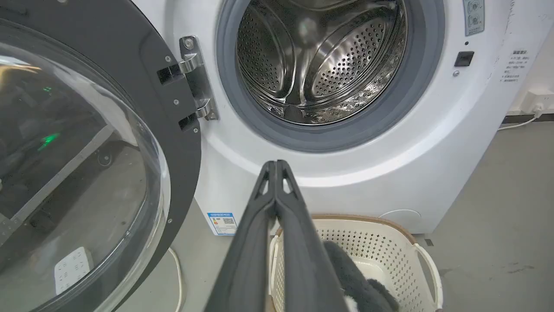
- nearest pick (the spot at pixel column 473, row 225, the spot at pixel column 84, row 74): The spot at pixel column 84, row 74.
- far object the spot at pixel column 223, row 167 vs the spot at pixel column 233, row 206: The spot at pixel column 233, row 206.
- the spot at pixel column 66, row 229 camera distance: 0.260 m.
- camera range to the spot at pixel column 465, row 152: 0.381 m.
